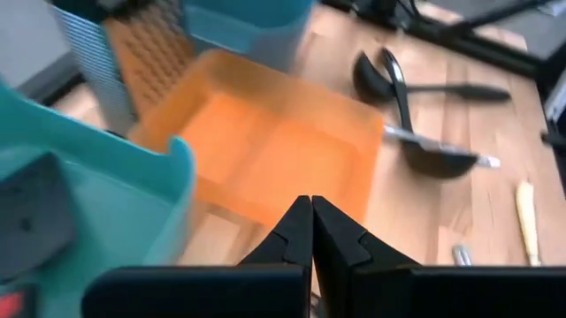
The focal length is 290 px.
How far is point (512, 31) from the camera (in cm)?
70.5
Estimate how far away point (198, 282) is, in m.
0.035
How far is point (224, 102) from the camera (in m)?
0.425
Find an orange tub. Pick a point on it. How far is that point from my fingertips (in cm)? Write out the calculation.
Where the fingertips would meet: pixel (312, 211), depth ≈ 11.0 cm
Orange tub: pixel (275, 150), depth ≈ 39.3 cm
Ahead = object depth − fingertip depth = 39.3 − 11.0 = 28.3 cm
Right of the fingertips ≈ -2.4 cm
Down from the fingertips ≈ -3.4 cm
Straight-line distance = √(ahead² + right² + down²) = √(28.3² + (-2.4)² + (-3.4)²) = 28.6 cm
